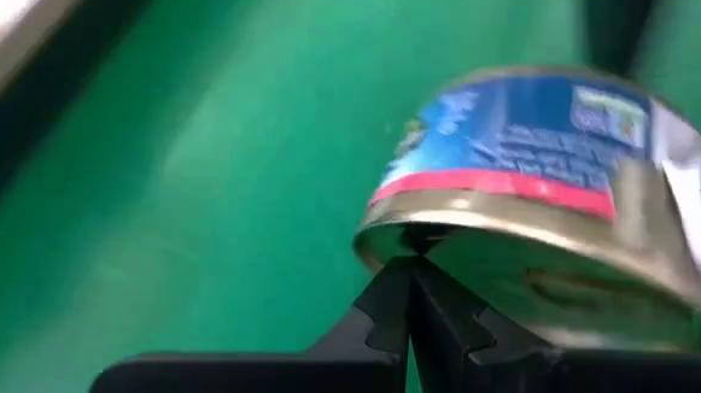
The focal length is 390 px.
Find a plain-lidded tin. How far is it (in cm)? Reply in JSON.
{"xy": [524, 195], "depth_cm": 6.7}
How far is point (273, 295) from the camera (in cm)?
14.8
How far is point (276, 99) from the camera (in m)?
0.18
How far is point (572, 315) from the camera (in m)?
0.10
